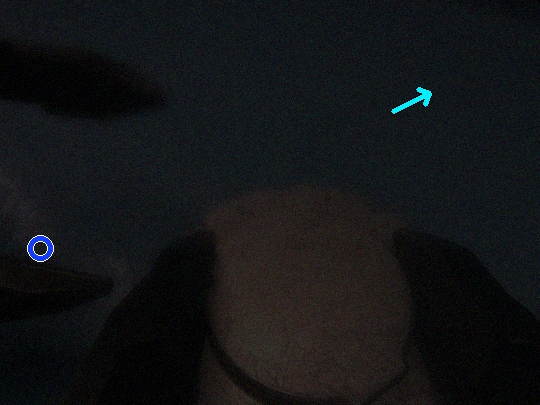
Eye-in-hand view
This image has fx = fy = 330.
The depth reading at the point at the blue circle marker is 15.3 cm.
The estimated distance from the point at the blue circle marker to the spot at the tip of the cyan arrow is 26.7 cm.
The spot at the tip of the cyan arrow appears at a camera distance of 24.9 cm.
